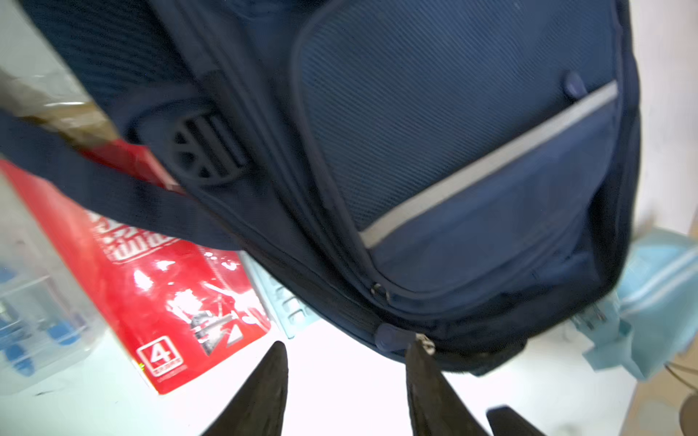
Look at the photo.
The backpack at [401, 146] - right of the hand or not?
yep
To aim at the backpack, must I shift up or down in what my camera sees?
up
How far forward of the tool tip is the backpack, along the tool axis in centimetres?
7.5
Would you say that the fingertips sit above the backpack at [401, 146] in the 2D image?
nope
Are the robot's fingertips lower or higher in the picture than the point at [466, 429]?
higher
